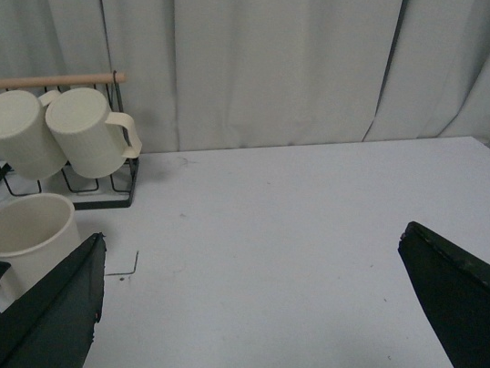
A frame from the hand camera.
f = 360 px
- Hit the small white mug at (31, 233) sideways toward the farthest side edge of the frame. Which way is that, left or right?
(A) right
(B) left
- A
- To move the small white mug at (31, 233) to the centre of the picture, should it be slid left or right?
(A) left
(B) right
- B
